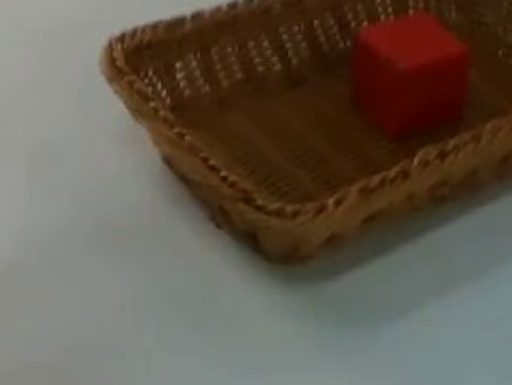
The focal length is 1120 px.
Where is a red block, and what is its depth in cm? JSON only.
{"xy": [411, 63], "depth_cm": 63.0}
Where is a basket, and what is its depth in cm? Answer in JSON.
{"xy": [237, 87], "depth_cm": 68.5}
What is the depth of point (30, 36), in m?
0.764
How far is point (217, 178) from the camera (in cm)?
55.8
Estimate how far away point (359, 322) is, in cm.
57.6
